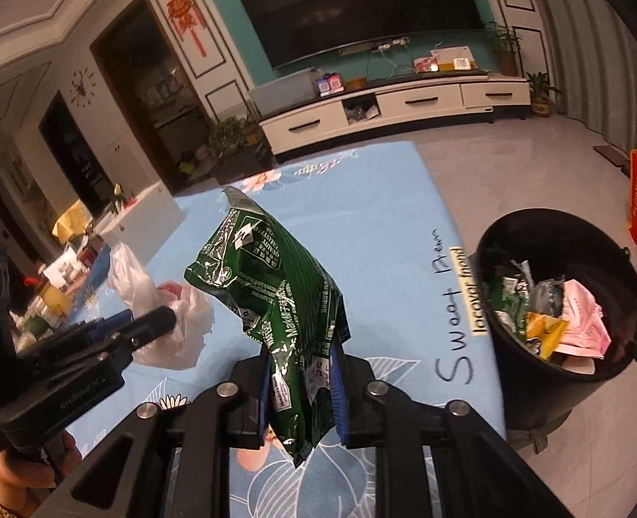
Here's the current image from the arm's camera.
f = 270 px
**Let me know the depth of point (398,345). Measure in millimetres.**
Approximately 213 millimetres.

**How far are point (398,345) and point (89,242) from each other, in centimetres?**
Approximately 92.1 centimetres.

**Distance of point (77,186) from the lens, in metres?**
Approximately 2.840 metres.

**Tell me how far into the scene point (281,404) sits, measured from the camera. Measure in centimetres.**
Approximately 8.7 centimetres.

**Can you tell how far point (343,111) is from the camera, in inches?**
Approximately 64.5 inches.

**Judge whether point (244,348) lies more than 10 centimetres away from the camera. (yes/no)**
Yes.

